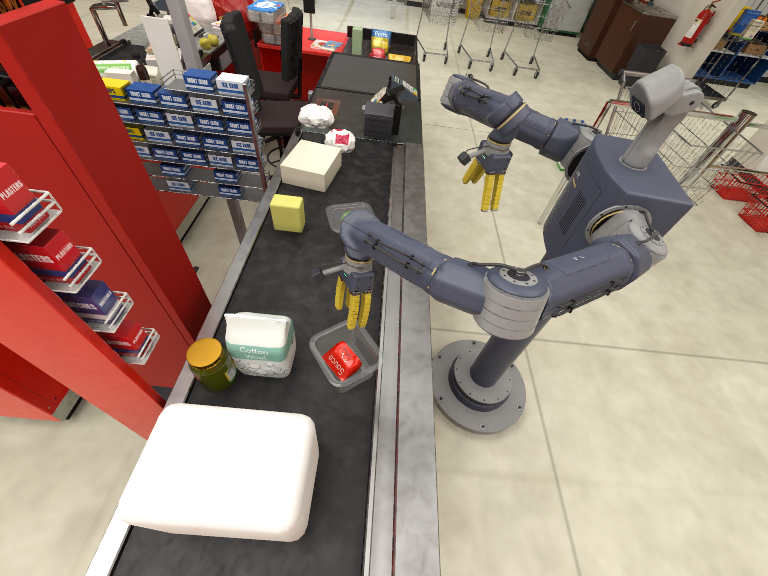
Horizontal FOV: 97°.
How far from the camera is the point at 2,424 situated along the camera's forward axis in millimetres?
1560

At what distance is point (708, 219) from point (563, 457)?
10.149 ft

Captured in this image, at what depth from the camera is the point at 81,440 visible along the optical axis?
5.092 feet

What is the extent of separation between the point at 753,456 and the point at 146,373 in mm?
3116

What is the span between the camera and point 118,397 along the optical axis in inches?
33.31

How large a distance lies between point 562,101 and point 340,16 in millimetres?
4441

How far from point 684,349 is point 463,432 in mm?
1680

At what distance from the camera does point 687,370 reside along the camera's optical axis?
2.140 metres

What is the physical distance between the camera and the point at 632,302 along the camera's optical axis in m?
2.466

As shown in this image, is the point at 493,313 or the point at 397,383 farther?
the point at 397,383

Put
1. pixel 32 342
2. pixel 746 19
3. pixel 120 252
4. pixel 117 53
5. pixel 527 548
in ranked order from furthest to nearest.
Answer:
pixel 746 19, pixel 117 53, pixel 527 548, pixel 120 252, pixel 32 342

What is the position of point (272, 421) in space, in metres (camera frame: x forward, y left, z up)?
(0.651, 0.213, -0.255)

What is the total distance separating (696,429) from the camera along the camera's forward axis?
1896mm

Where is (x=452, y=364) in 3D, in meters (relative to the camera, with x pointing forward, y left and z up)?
(1.884, -0.379, -0.423)

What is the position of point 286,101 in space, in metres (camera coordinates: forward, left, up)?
(2.601, 0.745, 1.425)

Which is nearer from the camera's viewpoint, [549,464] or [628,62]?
[549,464]

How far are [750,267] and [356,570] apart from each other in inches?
153.12

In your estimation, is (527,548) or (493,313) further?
(527,548)

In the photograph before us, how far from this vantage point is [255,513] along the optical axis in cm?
55.8

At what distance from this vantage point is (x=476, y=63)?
5488 millimetres

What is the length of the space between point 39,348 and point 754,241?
4.777 meters

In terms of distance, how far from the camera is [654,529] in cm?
156.4

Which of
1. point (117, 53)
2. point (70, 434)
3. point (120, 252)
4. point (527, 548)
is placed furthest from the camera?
point (117, 53)
